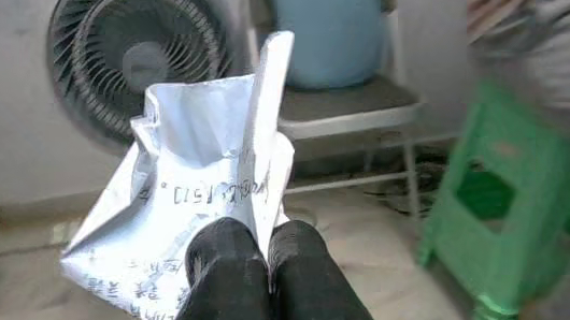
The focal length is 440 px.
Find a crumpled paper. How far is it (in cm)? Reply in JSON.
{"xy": [188, 212], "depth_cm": 12.6}
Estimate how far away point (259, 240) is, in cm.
9.2
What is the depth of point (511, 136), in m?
0.820
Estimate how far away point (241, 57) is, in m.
0.599
